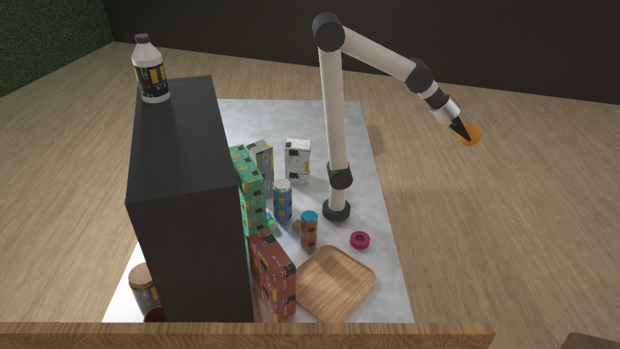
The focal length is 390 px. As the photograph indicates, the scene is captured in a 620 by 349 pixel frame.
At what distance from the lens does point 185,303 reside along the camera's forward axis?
845 millimetres

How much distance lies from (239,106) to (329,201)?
3.012ft

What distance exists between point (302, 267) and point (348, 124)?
2.978 ft

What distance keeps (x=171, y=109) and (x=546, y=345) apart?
200.8cm

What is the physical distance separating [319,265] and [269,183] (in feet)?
1.270

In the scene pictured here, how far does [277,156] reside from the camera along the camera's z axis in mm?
1676

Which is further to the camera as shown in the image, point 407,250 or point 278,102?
point 407,250

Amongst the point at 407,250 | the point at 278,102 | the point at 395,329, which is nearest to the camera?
the point at 395,329

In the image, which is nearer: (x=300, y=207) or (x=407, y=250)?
(x=300, y=207)

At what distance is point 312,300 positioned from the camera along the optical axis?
3.640 feet

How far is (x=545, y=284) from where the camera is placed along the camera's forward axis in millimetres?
2146

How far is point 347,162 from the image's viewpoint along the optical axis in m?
1.251

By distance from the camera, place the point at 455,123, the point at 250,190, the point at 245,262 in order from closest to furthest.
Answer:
the point at 245,262 < the point at 250,190 < the point at 455,123

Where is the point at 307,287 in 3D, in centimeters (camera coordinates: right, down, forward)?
(-0.7, 33.6, 114.5)

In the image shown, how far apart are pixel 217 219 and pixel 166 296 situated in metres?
0.231

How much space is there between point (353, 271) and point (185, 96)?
0.705 metres

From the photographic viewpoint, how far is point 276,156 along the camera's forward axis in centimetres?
167.6

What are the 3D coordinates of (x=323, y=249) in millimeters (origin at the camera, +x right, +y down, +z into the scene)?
(44, 246, 1262)

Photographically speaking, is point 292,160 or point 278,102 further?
point 278,102

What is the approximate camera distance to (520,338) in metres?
1.886

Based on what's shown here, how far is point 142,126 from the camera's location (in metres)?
0.845

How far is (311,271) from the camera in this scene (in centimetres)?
119.1

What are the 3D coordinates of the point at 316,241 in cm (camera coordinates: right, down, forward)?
(2.2, 21.9, 126.7)
